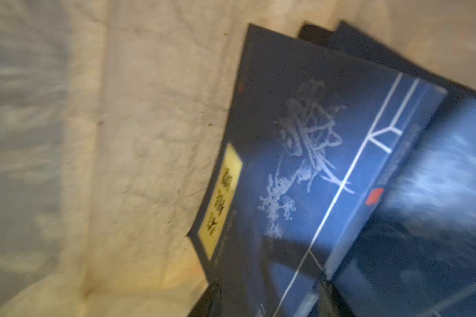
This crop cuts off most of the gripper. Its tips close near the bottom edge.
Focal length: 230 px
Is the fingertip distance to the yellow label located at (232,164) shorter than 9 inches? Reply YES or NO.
YES.

